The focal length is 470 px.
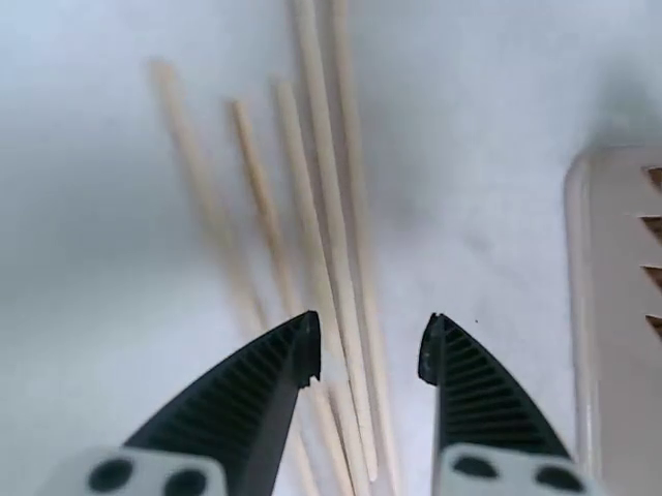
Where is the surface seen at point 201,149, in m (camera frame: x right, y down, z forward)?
(-0.045, -0.032, 0.151)

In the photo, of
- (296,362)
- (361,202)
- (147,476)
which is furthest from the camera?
(361,202)

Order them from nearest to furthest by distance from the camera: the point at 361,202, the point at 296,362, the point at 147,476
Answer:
1. the point at 147,476
2. the point at 296,362
3. the point at 361,202

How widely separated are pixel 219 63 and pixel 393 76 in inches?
2.33

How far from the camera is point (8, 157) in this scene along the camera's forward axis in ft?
0.455

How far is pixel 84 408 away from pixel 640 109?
23.2 cm

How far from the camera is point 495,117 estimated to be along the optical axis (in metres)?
0.174

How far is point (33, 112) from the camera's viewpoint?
139 mm

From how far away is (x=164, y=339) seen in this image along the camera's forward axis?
15.2 cm

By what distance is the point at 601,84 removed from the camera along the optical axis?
0.183 m

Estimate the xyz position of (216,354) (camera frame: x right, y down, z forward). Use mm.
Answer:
(-42, 36, 156)

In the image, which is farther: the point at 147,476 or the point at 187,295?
the point at 187,295

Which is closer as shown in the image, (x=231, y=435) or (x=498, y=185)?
(x=231, y=435)

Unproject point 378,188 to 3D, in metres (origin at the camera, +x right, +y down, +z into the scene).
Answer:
(0.013, -0.021, 0.166)

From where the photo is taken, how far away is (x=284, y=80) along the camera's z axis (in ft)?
0.511

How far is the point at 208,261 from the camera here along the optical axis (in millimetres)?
154

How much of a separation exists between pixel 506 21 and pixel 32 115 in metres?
0.163

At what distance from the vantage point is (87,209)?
145 millimetres

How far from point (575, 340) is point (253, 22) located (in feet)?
0.545

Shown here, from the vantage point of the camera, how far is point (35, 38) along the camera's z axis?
0.452 feet

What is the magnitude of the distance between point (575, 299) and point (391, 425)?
0.281 ft

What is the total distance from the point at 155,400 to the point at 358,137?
0.111 meters
